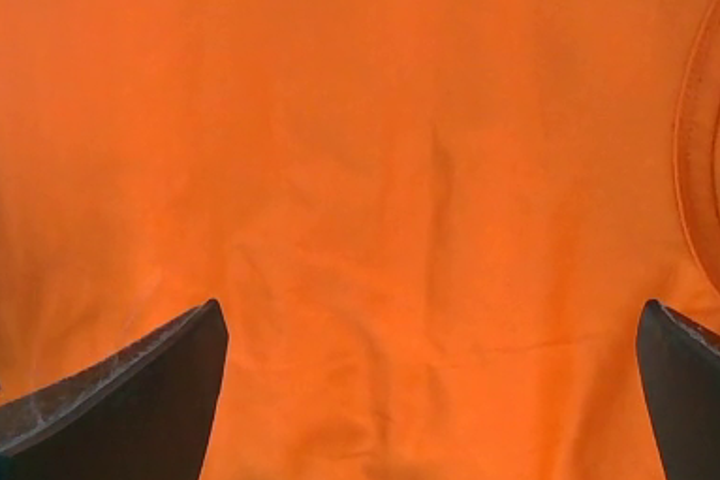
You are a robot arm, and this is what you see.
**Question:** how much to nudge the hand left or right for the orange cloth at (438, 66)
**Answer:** 0.3 centimeters right

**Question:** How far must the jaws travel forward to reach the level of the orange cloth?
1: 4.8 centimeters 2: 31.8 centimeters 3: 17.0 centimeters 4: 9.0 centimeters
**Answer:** 3

